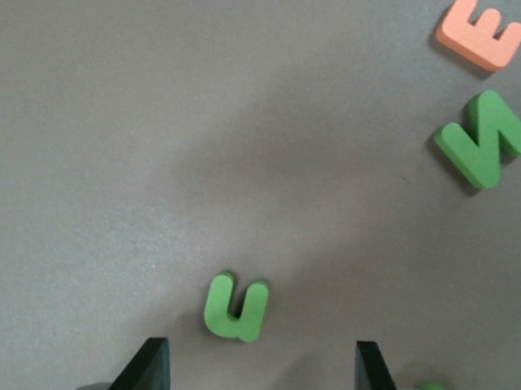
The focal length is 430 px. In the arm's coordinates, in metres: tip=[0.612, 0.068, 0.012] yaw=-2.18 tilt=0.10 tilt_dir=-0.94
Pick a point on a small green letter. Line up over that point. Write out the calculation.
Small green letter: pixel (217, 313)
Spot straight below the gripper: (262, 355)
Gap right in the image ≈ -0.018 m
Gap up in the image ≈ 0.019 m
Image right, in the arm's axes = (cos(yaw), sin(yaw)) = (cos(-2.18), sin(-2.18)) = (-0.572, -0.820)
Image up, in the arm's axes = (-sin(yaw), cos(yaw)) = (0.820, -0.572)
Move = gap right · image right + gap up · image up = -0.018 · (-0.572, -0.820) + 0.019 · (0.820, -0.572) = (0.026, 0.004) m
Target = tip + move = (0.612, 0.068) + (0.026, 0.004) = (0.638, 0.072) m
Length of the move = √(0.026² + 0.004²) = 0.026 m
Already lined up (within 0.02 m)? 0.026 ≥ 0.02, so no
